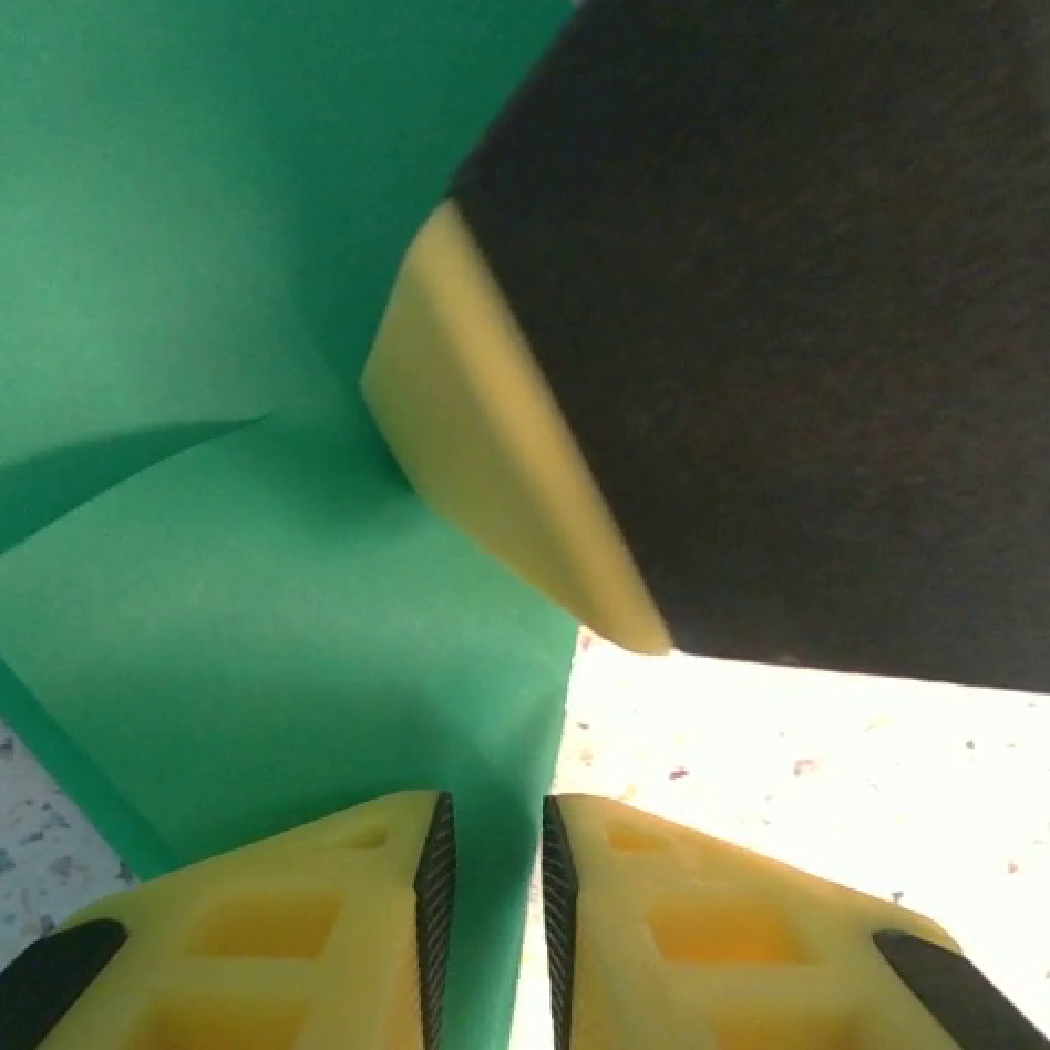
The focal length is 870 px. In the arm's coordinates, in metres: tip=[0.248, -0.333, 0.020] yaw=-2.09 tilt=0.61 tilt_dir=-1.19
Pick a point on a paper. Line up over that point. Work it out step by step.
Paper: at (111, 275)
Spot straight below the gripper: (475, 813)
Offset right in the image ≈ -0.038 m
Offset up in the image ≈ 0.059 m
Image right, in the arm's axes = (cos(yaw), sin(yaw)) = (cos(-2.09), sin(-2.09)) = (-0.496, -0.868)
Image up, in the arm's axes = (-sin(yaw), cos(yaw)) = (0.868, -0.496)
Move = offset right × image right + offset up × image up = -0.038 × (-0.496, -0.868) + 0.059 × (0.868, -0.496) = (0.070, 0.004) m
New position = tip + move = (0.248, -0.333) + (0.070, 0.004) = (0.318, -0.329) m
Distance to move = √(0.070² + 0.004²) = 0.070 m
Lined up already (within 0.02 m)? 0.070 ≥ 0.02, so no
